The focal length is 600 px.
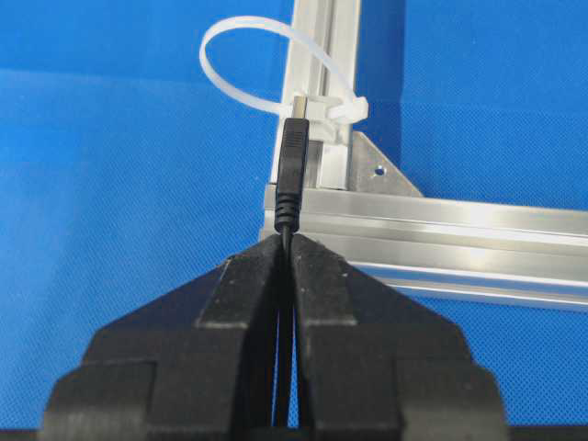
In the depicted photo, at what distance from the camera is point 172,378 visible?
2.76 inches

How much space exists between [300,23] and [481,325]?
14.8 cm

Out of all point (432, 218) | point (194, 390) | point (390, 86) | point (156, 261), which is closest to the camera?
point (194, 390)

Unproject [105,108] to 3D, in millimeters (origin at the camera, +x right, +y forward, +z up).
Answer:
(-86, 277, 56)

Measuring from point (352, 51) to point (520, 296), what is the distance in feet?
0.39

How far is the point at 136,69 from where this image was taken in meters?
0.29

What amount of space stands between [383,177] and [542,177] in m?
0.08

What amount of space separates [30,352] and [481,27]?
251mm

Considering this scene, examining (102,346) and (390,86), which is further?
(390,86)

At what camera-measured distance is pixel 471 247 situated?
0.21m

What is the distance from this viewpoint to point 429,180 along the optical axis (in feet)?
0.84

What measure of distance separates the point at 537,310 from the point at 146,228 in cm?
16.1

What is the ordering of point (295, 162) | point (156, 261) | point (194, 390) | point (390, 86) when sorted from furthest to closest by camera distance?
point (390, 86)
point (156, 261)
point (295, 162)
point (194, 390)

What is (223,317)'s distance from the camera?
0.09 m

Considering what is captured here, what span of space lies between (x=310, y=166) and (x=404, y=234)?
0.147 ft

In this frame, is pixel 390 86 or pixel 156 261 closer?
pixel 156 261

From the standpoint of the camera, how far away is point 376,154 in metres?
0.24

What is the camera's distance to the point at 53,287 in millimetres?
240

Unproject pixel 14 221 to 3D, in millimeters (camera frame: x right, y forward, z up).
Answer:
(-117, 253, 3)

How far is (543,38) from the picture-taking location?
0.947 feet

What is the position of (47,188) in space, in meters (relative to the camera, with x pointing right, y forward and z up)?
(-0.106, 0.259, 0.017)

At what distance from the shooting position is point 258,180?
260mm
